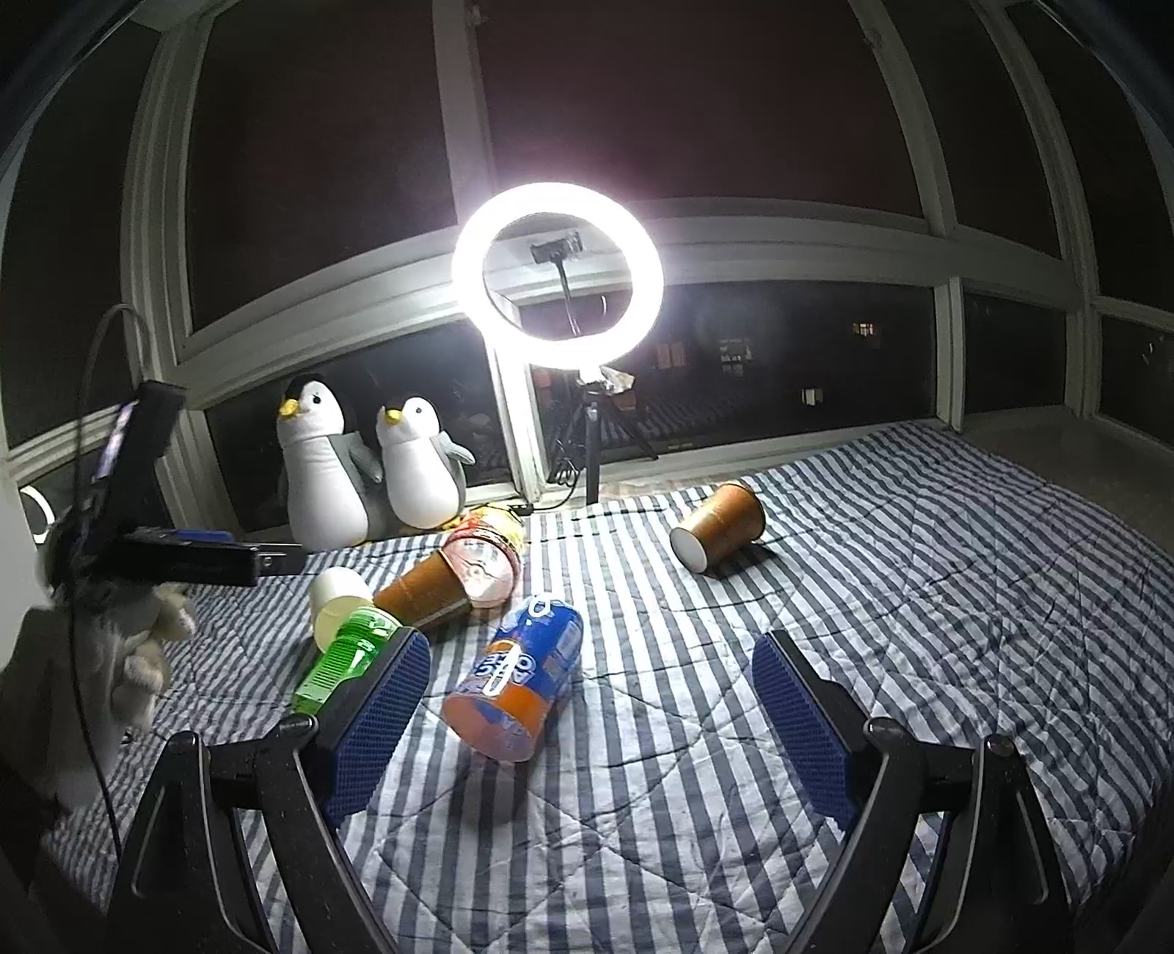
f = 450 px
is the cup @ column 731, row 518 thinner than 3.6 inches across Yes
Guess the length of the cup @ column 731, row 518. Measure in inches. A rough figure will do. Digits only. 4
How far from the camera would you say the striped quilt @ column 972, row 601 is in inches? A rough figure will do. Digits only. 12
What's farther from the viewpoint: the green bottle @ column 368, row 627 or the cup @ column 731, row 518? cup
